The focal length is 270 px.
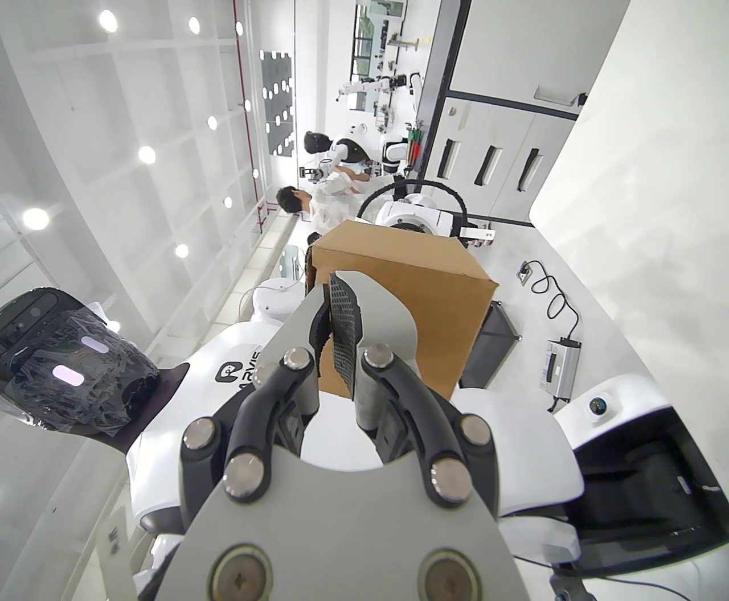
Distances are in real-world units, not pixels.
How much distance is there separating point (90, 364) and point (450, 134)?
100.6cm

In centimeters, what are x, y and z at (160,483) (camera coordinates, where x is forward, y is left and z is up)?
(29.6, 21.2, -21.2)

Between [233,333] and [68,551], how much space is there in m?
5.115

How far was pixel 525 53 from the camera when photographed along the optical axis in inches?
26.51

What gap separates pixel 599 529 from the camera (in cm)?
56.2

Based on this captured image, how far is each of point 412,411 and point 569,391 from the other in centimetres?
169.2

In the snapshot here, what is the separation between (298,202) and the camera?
2032 millimetres

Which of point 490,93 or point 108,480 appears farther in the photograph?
point 108,480

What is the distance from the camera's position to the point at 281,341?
9.6cm

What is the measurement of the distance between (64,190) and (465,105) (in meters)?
4.374

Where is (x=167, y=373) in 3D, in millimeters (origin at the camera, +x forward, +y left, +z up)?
(434, 293, -128)

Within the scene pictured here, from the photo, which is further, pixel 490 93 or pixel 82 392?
pixel 490 93

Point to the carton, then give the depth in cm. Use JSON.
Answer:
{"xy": [410, 284], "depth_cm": 12.4}

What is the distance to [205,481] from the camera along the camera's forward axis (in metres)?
0.061

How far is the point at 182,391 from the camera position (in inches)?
13.79

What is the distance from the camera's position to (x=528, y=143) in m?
0.824

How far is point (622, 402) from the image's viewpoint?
0.678 meters

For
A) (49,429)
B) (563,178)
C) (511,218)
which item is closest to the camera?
(49,429)
